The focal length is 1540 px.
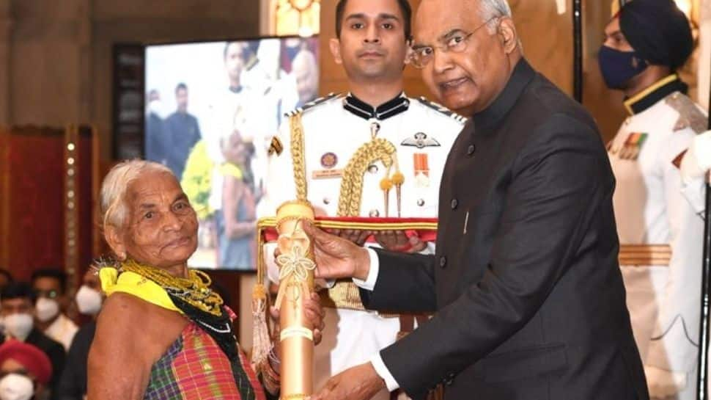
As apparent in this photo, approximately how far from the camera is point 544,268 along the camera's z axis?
3.50m

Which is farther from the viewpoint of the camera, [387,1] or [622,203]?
[622,203]

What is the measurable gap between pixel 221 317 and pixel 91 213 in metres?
9.67

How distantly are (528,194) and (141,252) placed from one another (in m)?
1.24

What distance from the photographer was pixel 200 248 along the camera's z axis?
10.5m

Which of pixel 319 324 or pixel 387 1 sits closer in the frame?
pixel 319 324

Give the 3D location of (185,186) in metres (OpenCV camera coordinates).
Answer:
(-1.16, -0.09, 10.50)

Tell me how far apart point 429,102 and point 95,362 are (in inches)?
75.0

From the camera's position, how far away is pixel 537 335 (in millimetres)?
3561

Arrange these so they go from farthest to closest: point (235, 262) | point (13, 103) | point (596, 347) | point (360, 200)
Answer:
point (13, 103), point (235, 262), point (360, 200), point (596, 347)

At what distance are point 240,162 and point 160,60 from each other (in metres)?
1.03

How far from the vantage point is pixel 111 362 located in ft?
13.1

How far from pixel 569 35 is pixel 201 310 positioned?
12.8 feet

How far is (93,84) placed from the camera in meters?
17.6

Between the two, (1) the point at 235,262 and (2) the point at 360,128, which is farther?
(1) the point at 235,262

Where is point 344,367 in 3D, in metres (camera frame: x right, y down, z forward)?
(-0.04, 0.57, 5.23)

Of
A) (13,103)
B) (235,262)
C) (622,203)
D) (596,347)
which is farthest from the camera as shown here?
(13,103)

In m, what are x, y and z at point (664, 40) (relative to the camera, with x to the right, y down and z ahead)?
(1.31, -0.68, 6.50)

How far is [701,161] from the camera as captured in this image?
18.4ft

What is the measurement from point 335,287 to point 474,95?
5.12 ft

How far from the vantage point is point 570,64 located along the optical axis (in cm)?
763

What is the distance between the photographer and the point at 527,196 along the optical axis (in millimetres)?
3529

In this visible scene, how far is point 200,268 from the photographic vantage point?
10.3m
